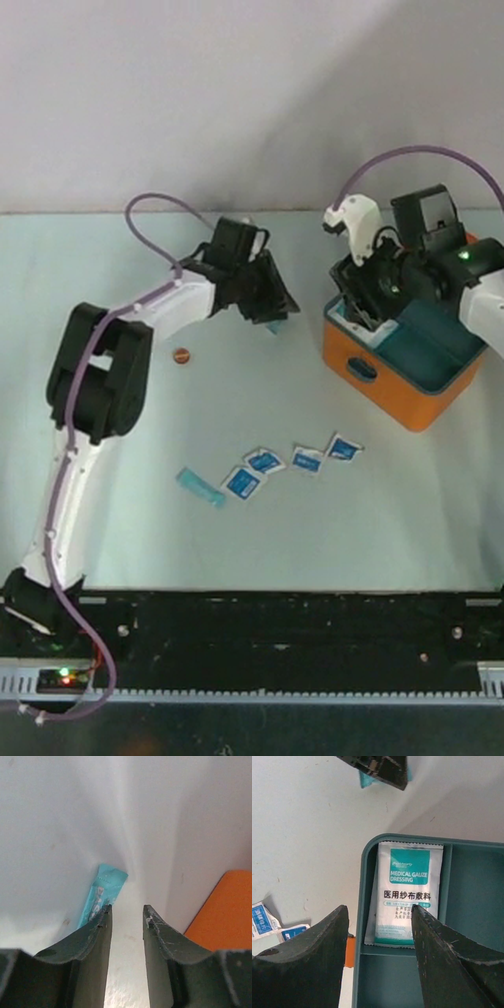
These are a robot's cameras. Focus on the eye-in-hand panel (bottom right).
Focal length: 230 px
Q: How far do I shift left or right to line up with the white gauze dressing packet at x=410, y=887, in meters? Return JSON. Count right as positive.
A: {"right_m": 0.028}
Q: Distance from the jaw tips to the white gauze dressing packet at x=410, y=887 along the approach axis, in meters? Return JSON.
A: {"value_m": 0.048}
